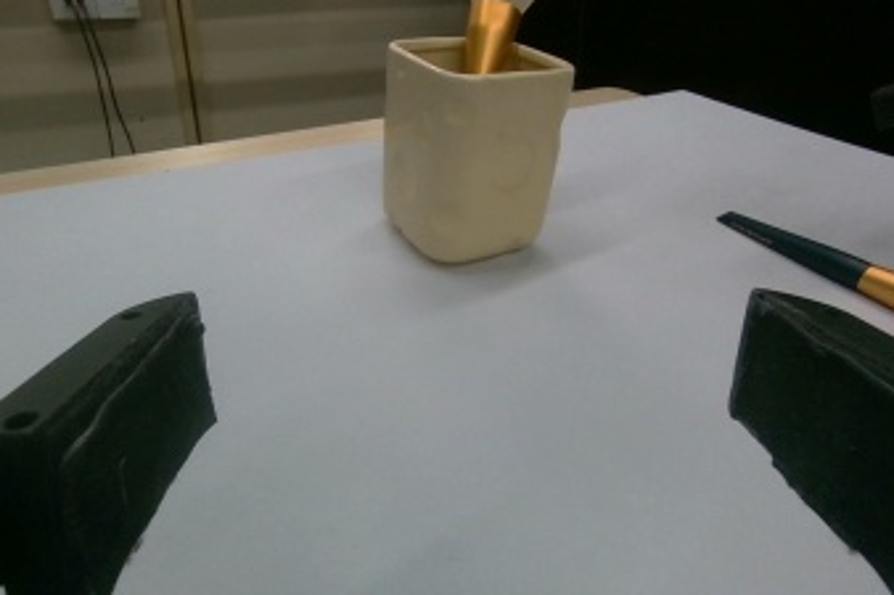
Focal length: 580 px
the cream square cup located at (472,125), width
around 9.5 centimetres

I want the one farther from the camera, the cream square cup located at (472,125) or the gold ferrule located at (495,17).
the gold ferrule

